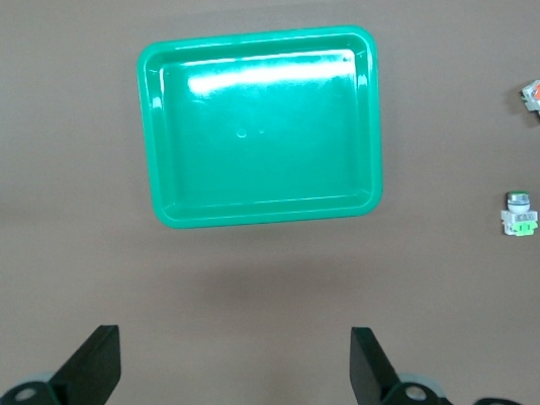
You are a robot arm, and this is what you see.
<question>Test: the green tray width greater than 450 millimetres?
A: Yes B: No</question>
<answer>B: No</answer>
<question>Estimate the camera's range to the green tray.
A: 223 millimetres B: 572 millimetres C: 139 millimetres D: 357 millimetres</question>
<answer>B: 572 millimetres</answer>
